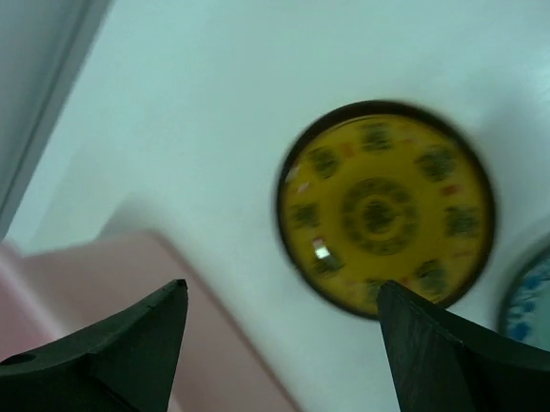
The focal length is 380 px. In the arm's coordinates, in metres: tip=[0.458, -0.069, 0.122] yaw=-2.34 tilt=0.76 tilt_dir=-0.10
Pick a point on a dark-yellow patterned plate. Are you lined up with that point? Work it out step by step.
Dark-yellow patterned plate: pixel (384, 199)
Spot straight below the gripper: (377, 219)
Gap right in the picture ≈ 0.004 m
Gap up in the picture ≈ 0.013 m
Picture right, in the arm's axes = (cos(yaw), sin(yaw)) = (cos(-2.34), sin(-2.34)) = (-0.696, -0.718)
Picture up, in the arm's axes = (-sin(yaw), cos(yaw)) = (0.718, -0.696)
Move = gap right * picture right + gap up * picture up = 0.004 * (-0.696, -0.718) + 0.013 * (0.718, -0.696) = (0.007, -0.012) m
Target = tip + move = (0.458, -0.069) + (0.007, -0.012) = (0.465, -0.081) m
Length of the move = sqrt(0.007^2 + (-0.012)^2) = 0.014 m
Lined up (within 0.02 m)? 0.014 < 0.02, so yes
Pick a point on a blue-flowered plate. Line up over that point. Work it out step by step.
Blue-flowered plate: pixel (543, 314)
Spot straight below the gripper: (377, 219)
Gap right in the picture ≈ 0.105 m
Gap up in the picture ≈ -0.048 m
Picture right, in the arm's axes = (cos(yaw), sin(yaw)) = (cos(-2.34), sin(-2.34)) = (-0.696, -0.718)
Picture up, in the arm's axes = (-sin(yaw), cos(yaw)) = (0.718, -0.696)
Move = gap right * picture right + gap up * picture up = 0.105 * (-0.696, -0.718) + (-0.048) * (0.718, -0.696) = (-0.108, -0.042) m
Target = tip + move = (0.458, -0.069) + (-0.108, -0.042) = (0.350, -0.111) m
Length of the move = sqrt((-0.108)^2 + (-0.042)^2) = 0.116 m
Lined up before the move (within 0.02 m)? 0.116 >= 0.02, so no
